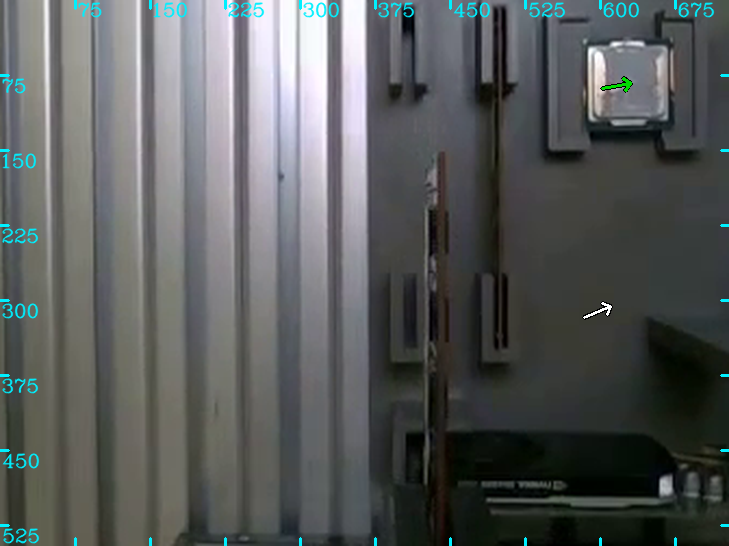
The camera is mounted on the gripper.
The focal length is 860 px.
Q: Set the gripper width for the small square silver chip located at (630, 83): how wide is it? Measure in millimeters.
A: 33
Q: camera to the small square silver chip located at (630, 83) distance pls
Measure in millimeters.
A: 341
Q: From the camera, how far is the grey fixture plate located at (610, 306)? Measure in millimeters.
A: 356
